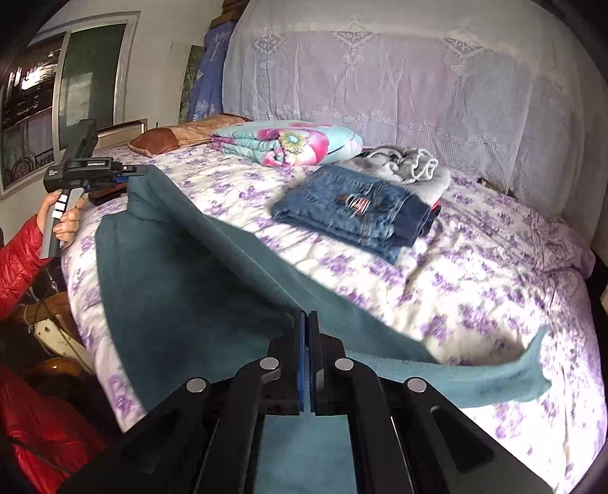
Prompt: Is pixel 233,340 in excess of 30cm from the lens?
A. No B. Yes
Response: A

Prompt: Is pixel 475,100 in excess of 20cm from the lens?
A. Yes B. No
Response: A

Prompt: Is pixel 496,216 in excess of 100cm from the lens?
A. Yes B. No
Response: B

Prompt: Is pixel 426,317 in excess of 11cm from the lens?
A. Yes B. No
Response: A

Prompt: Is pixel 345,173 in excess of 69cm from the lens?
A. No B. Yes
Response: A

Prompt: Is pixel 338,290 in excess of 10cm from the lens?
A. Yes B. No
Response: A

